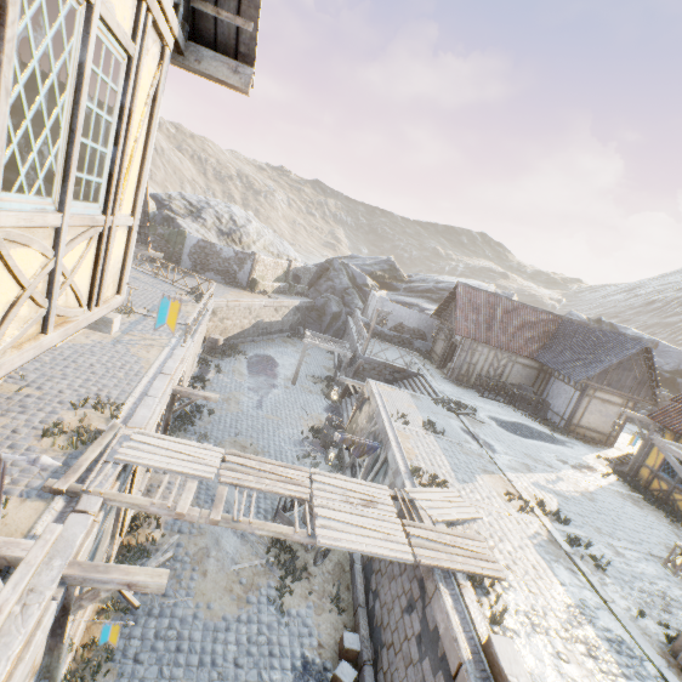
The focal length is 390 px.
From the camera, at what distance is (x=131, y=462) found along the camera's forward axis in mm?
7652

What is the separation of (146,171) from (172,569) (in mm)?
9547

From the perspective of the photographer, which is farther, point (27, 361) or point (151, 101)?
point (151, 101)

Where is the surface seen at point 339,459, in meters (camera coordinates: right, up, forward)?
(-0.11, -5.30, 17.25)

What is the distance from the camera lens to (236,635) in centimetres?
859

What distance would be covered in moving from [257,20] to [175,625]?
11.0 m

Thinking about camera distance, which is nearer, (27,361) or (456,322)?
(27,361)

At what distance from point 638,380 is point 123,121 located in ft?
83.4

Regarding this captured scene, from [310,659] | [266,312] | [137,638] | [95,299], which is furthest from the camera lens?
[266,312]

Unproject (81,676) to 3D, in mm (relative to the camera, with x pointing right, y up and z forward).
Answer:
(-4721, -6106, 6777)

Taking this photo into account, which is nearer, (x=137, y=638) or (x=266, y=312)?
(x=137, y=638)

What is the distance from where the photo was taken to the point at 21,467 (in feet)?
22.6

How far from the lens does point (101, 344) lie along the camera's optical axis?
43.0ft

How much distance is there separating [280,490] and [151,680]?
4.20 meters

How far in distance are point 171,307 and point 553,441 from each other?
2018cm

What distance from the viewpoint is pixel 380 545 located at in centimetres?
773

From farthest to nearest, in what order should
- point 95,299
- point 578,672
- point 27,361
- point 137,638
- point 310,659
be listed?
point 310,659 > point 137,638 > point 578,672 > point 95,299 > point 27,361

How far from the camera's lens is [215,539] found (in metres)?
11.0

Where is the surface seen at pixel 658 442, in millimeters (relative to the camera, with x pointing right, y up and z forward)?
(10630, -3419, 13377)

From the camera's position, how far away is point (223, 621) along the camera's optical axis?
346 inches

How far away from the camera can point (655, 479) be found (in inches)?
645

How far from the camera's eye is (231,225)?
4045 centimetres

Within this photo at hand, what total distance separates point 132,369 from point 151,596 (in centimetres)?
641
